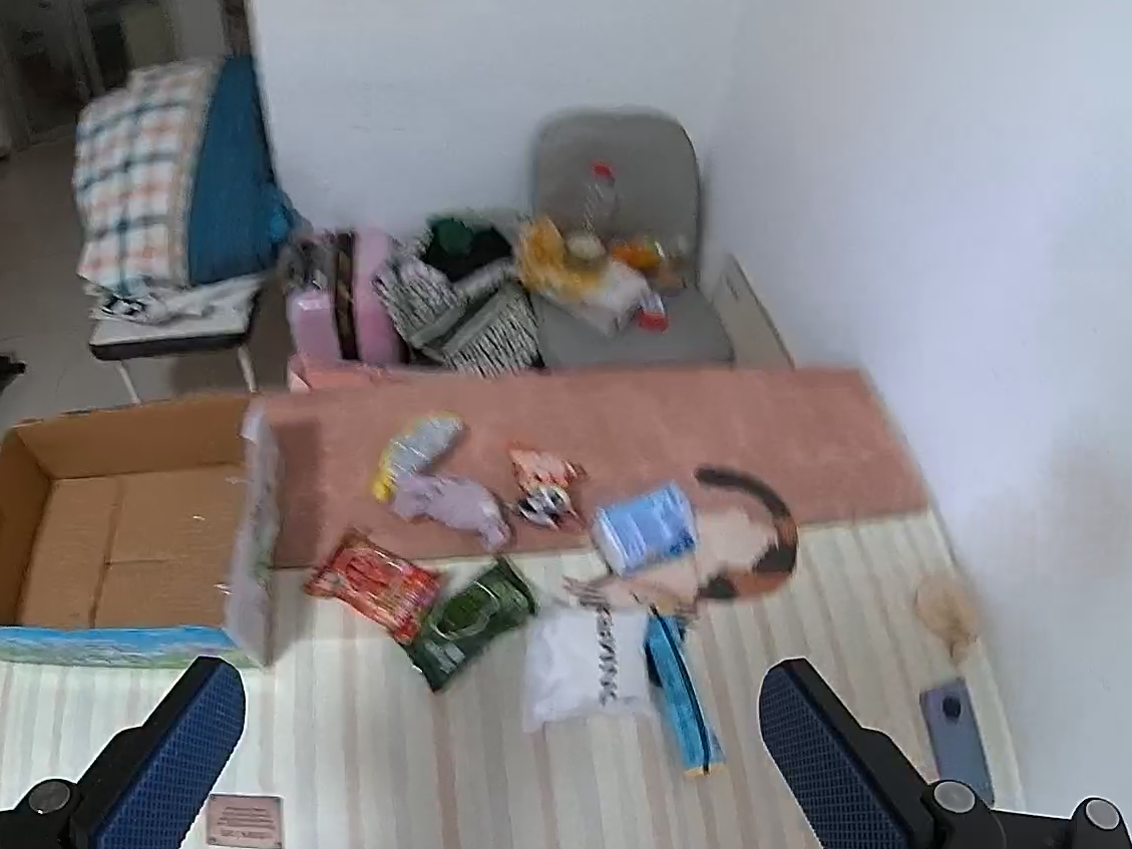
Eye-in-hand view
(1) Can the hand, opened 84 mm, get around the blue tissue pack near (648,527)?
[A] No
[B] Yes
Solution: [B] Yes
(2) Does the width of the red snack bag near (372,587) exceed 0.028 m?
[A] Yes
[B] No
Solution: [A] Yes
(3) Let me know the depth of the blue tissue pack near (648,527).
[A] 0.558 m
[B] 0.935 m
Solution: [A] 0.558 m
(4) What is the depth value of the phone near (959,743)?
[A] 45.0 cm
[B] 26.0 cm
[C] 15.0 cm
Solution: [A] 45.0 cm
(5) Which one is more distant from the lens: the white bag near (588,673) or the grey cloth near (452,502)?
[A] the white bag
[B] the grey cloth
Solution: [B] the grey cloth
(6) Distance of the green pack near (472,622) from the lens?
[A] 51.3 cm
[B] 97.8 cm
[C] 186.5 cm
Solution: [A] 51.3 cm
